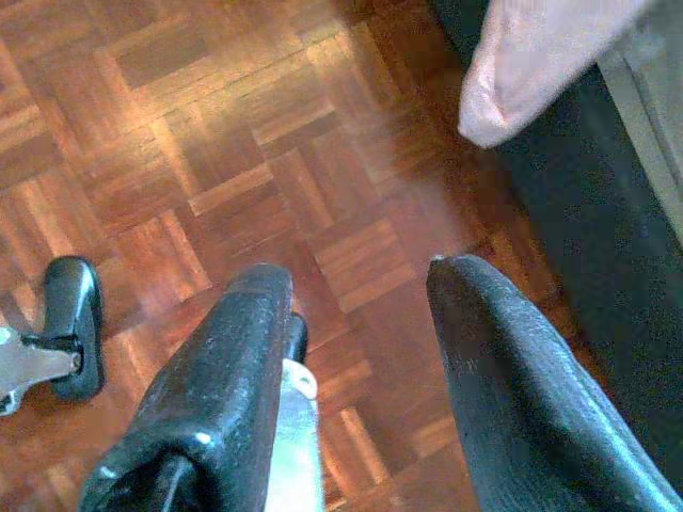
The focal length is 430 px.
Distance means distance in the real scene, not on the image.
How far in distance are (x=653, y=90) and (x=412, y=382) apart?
48.5cm

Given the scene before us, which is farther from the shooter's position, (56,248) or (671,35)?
(56,248)

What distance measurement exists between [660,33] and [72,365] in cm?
75.1

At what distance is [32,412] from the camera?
63.7 cm

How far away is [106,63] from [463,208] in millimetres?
595

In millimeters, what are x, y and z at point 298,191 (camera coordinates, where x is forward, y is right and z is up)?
(667, -61, 93)

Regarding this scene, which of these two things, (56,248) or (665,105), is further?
(56,248)

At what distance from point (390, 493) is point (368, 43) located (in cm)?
71.2

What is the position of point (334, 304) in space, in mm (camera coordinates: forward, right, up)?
(671, -5, -83)

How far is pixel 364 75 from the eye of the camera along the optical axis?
67.4 cm

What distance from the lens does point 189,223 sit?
0.654 metres

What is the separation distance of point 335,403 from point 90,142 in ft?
1.802

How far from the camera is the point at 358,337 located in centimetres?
67.1

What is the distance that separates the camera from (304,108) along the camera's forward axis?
0.668m

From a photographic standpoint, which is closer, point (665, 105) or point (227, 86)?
point (665, 105)

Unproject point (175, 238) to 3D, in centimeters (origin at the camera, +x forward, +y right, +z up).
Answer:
(65.4, -24.7, 2.0)

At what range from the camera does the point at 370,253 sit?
675 mm

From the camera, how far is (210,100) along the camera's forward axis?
658mm

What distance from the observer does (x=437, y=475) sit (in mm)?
678

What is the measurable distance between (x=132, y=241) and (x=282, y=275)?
2.082ft

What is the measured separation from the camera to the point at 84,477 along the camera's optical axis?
25.39 inches
